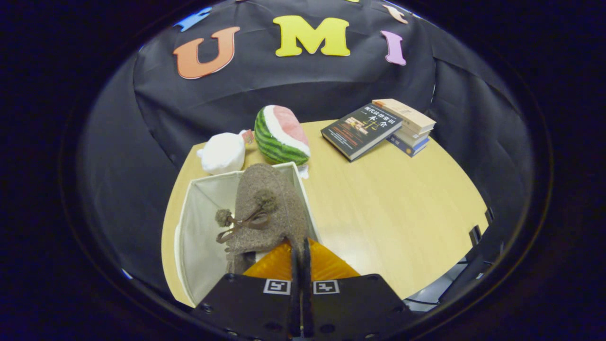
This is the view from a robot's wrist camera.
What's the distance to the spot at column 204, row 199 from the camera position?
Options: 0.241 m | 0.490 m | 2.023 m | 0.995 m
0.241 m

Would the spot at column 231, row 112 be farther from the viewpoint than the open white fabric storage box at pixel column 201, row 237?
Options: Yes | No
Yes

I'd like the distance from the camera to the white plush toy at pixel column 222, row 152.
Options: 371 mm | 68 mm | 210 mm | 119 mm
371 mm

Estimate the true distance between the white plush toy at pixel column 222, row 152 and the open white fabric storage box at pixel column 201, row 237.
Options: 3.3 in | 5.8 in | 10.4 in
10.4 in

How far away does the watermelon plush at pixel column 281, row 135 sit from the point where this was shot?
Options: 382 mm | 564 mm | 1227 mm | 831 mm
382 mm

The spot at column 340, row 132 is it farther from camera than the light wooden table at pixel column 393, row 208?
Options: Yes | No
Yes

